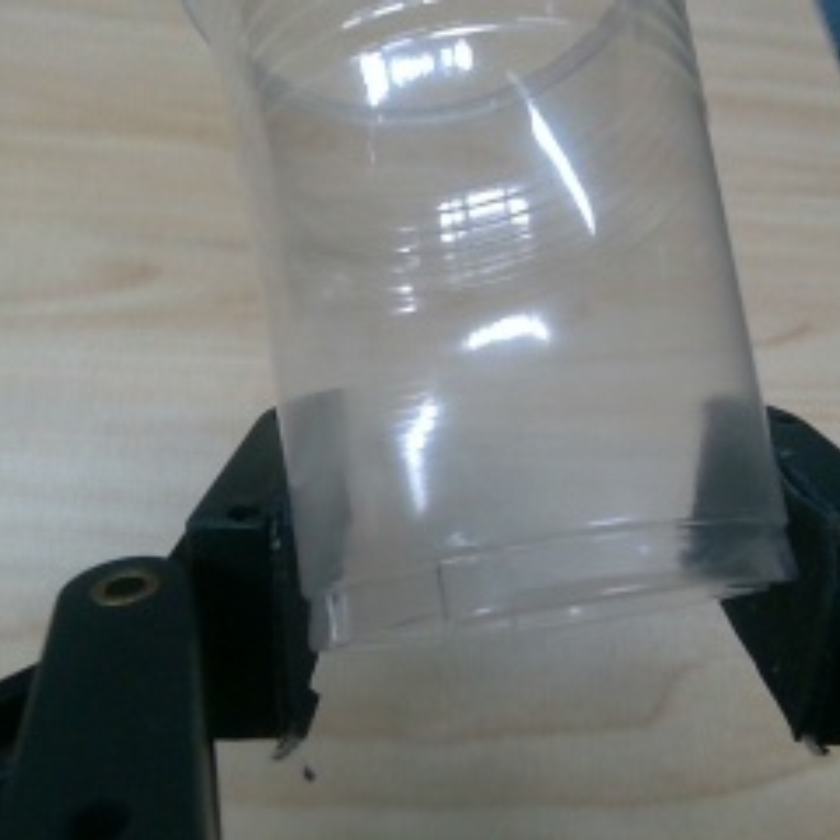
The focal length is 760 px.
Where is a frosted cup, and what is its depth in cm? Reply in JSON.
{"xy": [526, 453], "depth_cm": 7.0}
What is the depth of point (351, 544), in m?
0.07
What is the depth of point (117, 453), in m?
0.17
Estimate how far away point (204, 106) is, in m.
0.24
